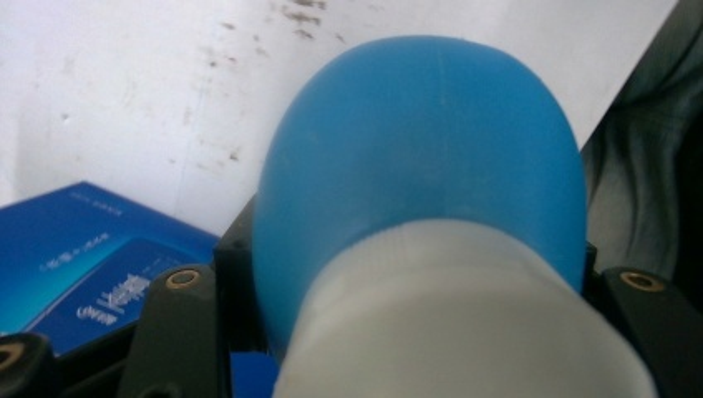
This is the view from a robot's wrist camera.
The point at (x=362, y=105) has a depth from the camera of 0.084 metres.
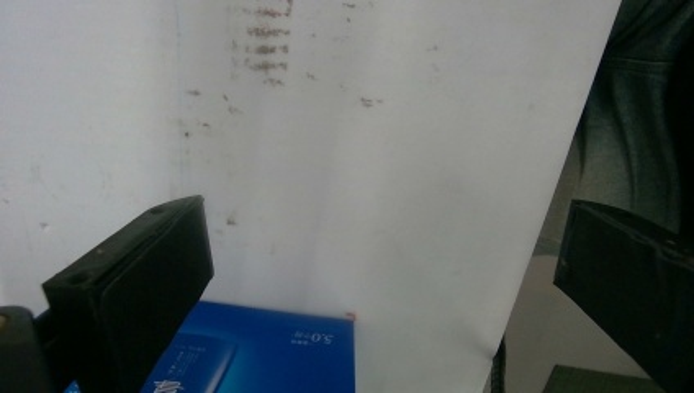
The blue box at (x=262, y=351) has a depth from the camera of 0.274 metres.
